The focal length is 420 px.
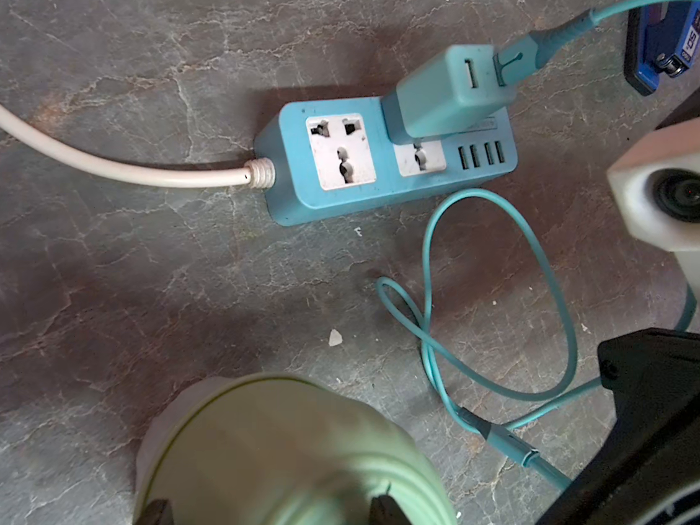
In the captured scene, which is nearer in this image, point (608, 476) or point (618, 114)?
point (608, 476)

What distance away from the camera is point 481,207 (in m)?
0.309

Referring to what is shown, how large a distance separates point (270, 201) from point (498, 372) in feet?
0.614

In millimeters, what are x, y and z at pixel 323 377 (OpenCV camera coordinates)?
(-16, 58, 222)

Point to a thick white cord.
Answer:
[164, 174]

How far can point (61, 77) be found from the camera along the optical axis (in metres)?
0.168

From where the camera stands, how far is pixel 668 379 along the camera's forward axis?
6.41 inches

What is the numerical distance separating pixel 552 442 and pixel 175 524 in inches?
11.52

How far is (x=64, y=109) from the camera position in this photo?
0.167 metres

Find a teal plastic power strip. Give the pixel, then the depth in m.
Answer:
(358,172), 0.214 m

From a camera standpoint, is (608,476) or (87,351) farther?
(87,351)

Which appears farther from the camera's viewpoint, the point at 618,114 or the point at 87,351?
the point at 618,114

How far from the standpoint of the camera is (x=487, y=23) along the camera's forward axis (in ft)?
1.112

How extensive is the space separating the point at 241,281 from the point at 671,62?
1.376 feet

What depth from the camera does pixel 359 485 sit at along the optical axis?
0.312 ft

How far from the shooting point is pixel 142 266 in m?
0.177

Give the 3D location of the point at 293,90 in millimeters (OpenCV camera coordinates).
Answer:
(-34, -90, 236)

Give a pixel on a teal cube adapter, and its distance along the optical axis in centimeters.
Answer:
(448, 91), 19.5 centimeters

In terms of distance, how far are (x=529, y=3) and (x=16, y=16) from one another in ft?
1.179

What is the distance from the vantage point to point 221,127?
0.208 m
